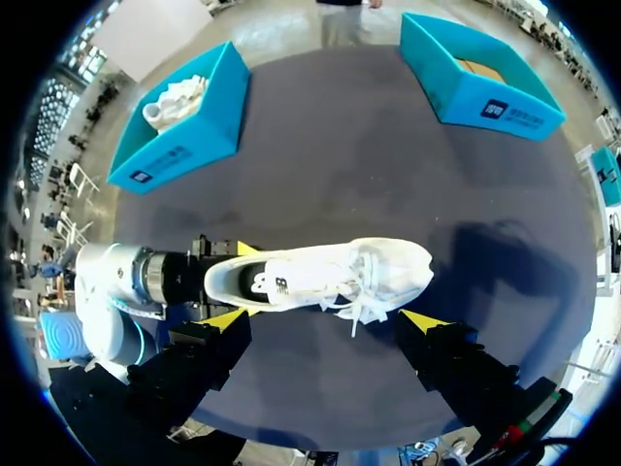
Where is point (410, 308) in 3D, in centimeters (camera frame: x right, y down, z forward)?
(13.2, 10.5, 27.8)

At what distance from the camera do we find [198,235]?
0.351 meters

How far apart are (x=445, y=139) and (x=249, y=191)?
381mm

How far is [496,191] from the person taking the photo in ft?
0.904

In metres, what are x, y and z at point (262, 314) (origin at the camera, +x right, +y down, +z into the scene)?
(-0.102, 0.124, 0.310)

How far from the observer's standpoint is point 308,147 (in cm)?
34.0

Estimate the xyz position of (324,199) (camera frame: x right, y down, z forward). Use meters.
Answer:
(0.001, -0.062, 0.321)

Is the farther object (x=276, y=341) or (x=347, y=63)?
(x=347, y=63)

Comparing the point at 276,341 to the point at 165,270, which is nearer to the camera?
the point at 165,270

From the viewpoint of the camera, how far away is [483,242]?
0.889ft

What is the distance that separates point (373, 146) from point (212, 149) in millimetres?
303

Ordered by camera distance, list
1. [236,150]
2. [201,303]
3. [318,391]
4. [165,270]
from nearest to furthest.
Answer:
[165,270], [201,303], [318,391], [236,150]

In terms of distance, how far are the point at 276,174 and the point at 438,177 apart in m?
0.282

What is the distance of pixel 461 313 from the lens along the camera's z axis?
10.33 inches

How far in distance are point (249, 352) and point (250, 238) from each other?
20.5 centimetres

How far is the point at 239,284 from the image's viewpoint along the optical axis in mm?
276

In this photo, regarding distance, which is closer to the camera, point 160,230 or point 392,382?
point 392,382

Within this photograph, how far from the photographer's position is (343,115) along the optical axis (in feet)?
1.116

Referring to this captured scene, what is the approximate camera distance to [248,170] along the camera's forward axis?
352 mm

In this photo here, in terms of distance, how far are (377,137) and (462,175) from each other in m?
0.168

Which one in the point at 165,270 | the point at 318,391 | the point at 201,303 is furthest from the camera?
the point at 318,391

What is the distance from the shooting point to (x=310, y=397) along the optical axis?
10.92 inches

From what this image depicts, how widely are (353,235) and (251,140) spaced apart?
0.915 ft
